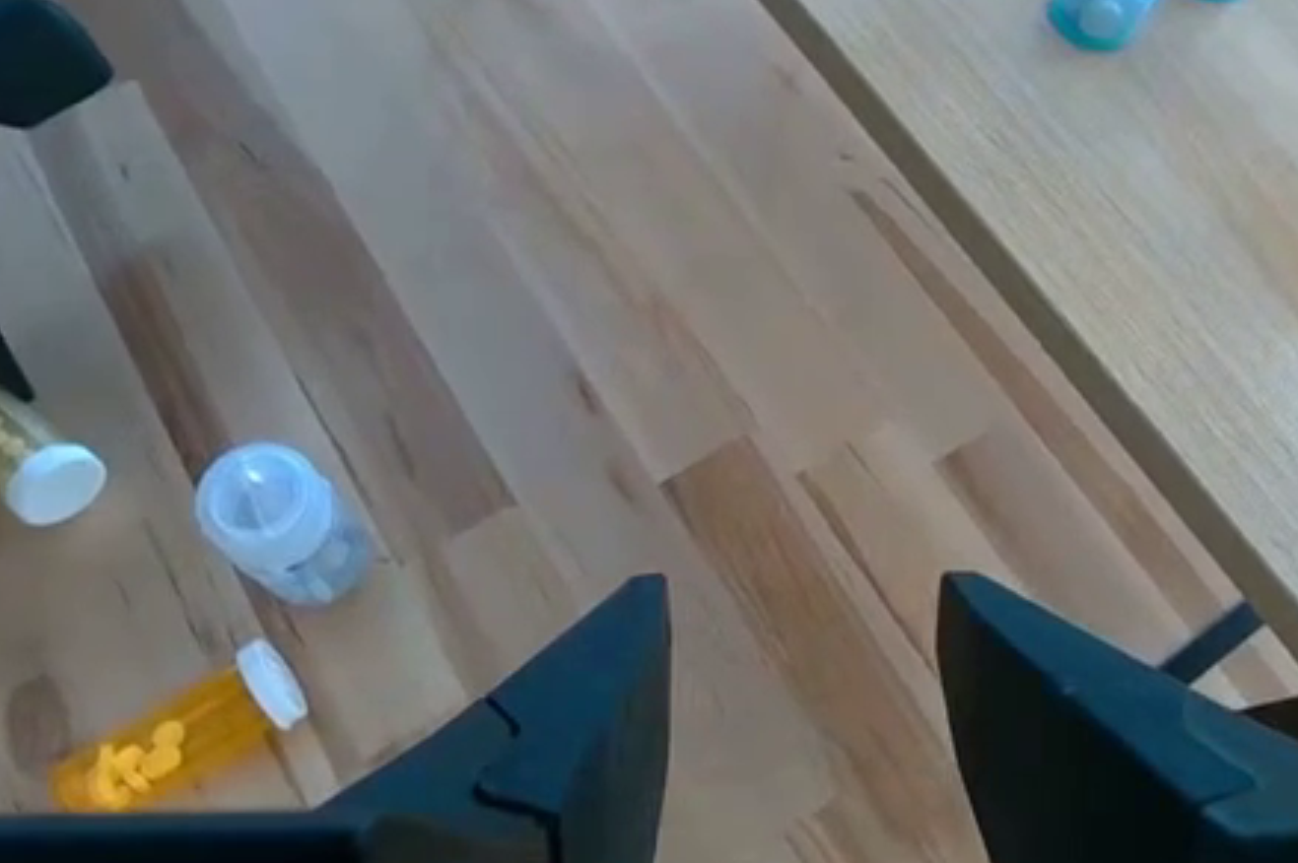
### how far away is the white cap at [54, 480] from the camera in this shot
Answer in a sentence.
The white cap at [54, 480] appears at a camera distance of 0.30m.

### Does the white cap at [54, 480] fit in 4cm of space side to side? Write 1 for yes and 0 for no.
1

